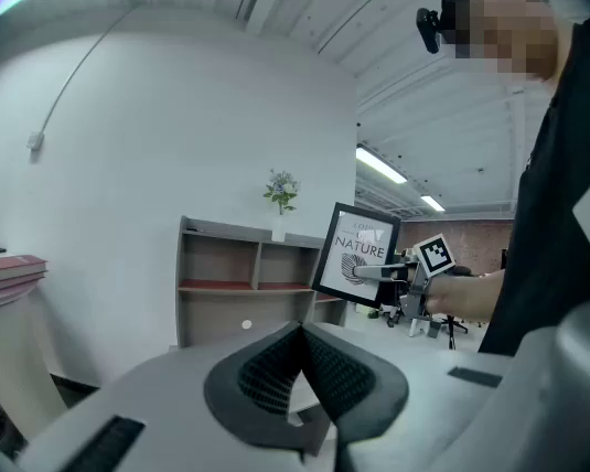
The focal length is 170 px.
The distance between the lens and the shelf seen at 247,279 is 79 cm.
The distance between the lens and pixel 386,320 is 289 cm.
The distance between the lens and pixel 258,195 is 81 cm.
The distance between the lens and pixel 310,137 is 94 cm.
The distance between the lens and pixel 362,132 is 203 cm.
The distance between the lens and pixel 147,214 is 58 cm.
